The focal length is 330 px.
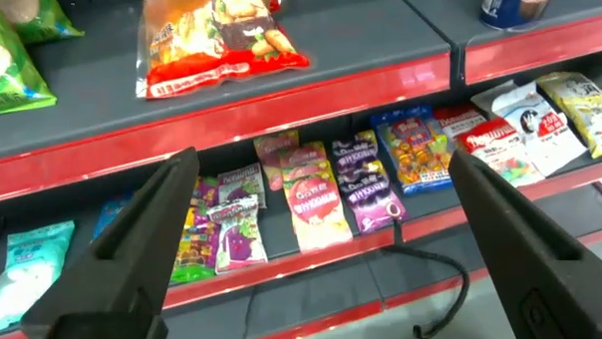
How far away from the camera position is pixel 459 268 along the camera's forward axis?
1.01 meters

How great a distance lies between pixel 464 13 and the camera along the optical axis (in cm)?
40.7

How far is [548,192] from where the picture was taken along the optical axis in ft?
2.44

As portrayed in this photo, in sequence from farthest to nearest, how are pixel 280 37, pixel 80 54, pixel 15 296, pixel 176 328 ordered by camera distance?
pixel 176 328 → pixel 15 296 → pixel 80 54 → pixel 280 37

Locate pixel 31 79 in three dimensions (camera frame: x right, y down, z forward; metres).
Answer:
(-0.302, -0.101, 0.369)

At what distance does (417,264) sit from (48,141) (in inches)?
38.81

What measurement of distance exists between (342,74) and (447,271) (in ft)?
2.89

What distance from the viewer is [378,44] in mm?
380

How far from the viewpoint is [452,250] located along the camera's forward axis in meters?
1.05

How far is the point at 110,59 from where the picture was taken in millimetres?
419

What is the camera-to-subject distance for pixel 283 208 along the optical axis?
29.04 inches

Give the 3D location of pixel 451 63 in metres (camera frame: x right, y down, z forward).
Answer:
(0.168, -0.119, 0.372)

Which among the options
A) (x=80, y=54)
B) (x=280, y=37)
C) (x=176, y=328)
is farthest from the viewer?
(x=176, y=328)

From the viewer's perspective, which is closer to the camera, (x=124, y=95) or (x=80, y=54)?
(x=124, y=95)

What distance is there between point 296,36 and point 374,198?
416 mm

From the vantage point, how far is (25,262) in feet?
2.36

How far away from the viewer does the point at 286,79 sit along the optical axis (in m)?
0.35

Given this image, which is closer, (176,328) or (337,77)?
(337,77)

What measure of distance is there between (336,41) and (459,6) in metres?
0.17

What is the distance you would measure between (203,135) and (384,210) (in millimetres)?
465

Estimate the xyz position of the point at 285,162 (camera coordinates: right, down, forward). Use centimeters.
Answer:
(-3.8, -1.7, 78.6)

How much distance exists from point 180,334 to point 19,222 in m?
0.50

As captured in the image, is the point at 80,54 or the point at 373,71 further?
the point at 80,54
